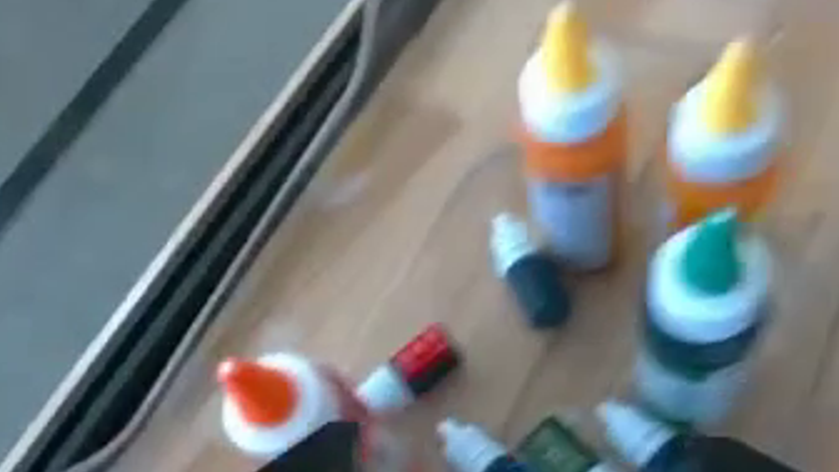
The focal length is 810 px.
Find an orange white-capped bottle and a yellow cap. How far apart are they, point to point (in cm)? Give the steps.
Orange white-capped bottle: pixel (573, 76), depth ≈ 22.9 cm
Yellow cap: pixel (732, 83), depth ≈ 21.5 cm
Gap in the image plane ≈ 4.1 cm
Depth gap = 22.9 - 21.5 = 1.4 cm
Distance = √(gap in the image plane² + depth gap²) = √(4.1² + 1.4²) = 4.3 cm
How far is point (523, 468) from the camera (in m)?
0.290
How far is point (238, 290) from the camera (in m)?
0.347
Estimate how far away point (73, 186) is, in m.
1.541
